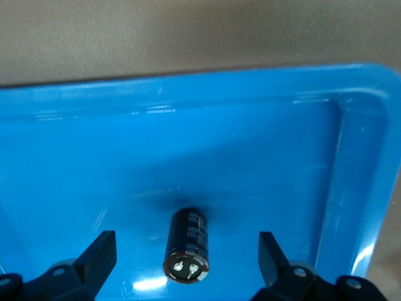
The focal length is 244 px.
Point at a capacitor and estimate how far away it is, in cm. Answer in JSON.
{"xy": [187, 244], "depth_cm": 15.2}
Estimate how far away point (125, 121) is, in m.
0.160
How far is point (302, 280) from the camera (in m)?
0.099
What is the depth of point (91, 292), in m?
0.120
